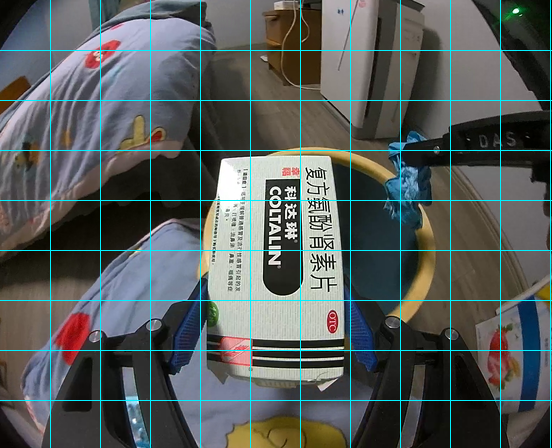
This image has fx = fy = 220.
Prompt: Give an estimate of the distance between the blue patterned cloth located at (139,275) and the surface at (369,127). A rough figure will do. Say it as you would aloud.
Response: eight hundred twenty-eight millimetres

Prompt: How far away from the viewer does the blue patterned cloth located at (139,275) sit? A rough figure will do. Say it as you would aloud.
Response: two hundred twenty-four millimetres

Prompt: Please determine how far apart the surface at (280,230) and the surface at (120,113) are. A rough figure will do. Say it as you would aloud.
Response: two hundred sixty-four millimetres

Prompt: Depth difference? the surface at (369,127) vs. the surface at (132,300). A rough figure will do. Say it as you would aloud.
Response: five hundred seven millimetres

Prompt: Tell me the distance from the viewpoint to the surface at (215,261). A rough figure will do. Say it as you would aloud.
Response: one hundred nine millimetres

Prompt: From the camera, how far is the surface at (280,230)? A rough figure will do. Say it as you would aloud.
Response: one hundred twelve millimetres

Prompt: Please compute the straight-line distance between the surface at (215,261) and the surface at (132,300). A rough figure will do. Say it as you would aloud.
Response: one hundred eighty-four millimetres

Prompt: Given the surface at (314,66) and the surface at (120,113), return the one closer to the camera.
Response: the surface at (120,113)

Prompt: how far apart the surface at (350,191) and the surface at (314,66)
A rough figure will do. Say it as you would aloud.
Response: one thousand one hundred twelve millimetres

